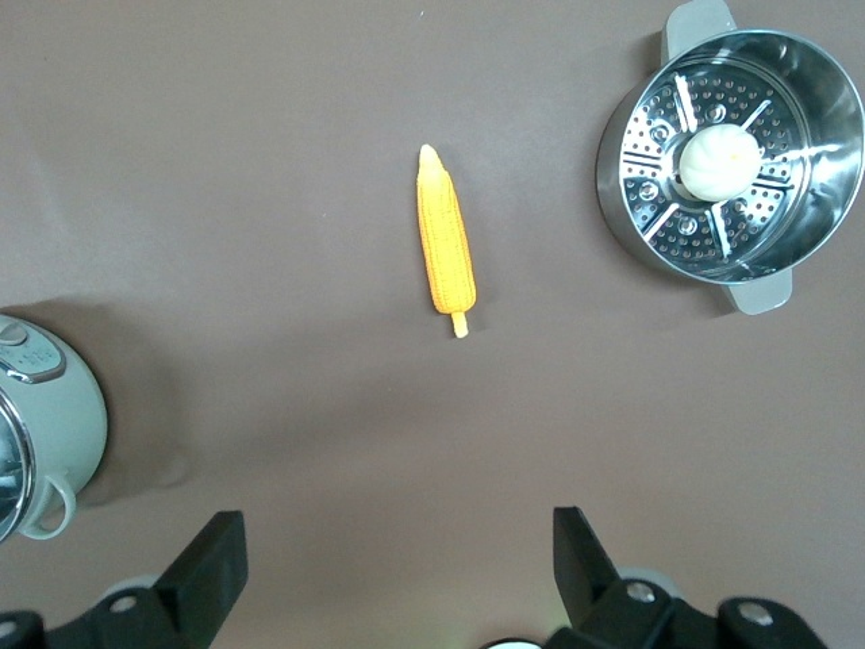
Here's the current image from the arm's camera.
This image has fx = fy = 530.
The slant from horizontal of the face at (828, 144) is 73 degrees.
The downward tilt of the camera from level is 80 degrees.
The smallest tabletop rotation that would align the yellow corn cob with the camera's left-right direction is 81 degrees.
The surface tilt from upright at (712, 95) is 85 degrees.
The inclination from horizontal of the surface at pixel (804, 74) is 83 degrees.
